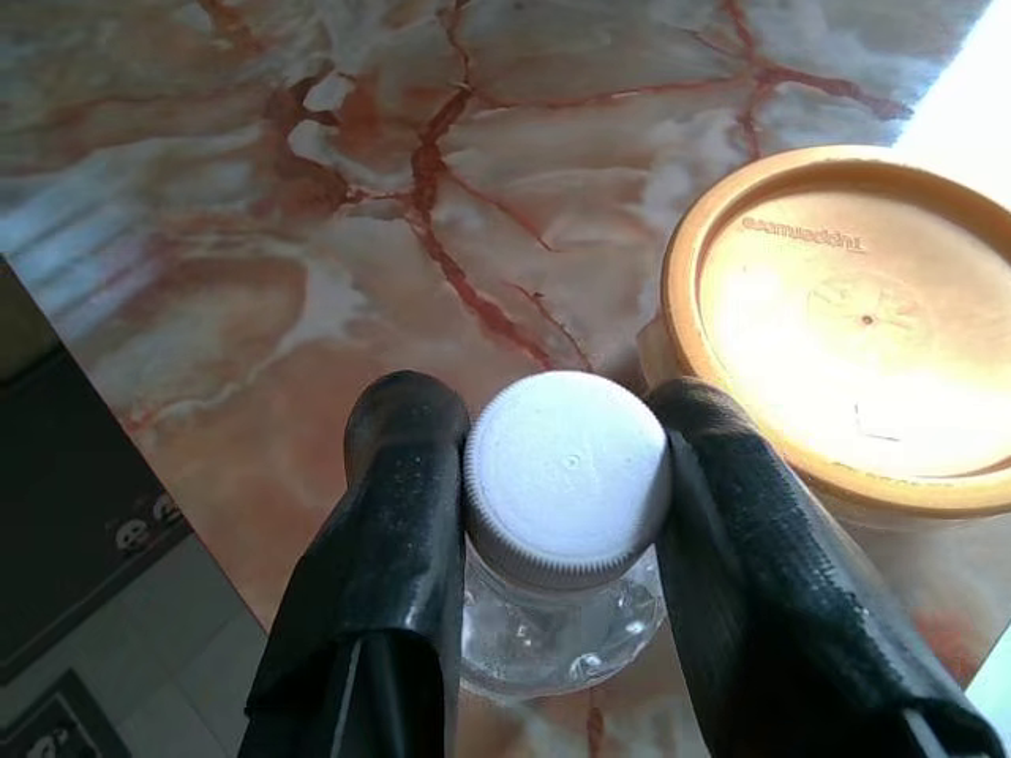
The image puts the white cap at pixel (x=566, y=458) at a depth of 8.5 cm.
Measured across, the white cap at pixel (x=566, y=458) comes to 2.7 cm.
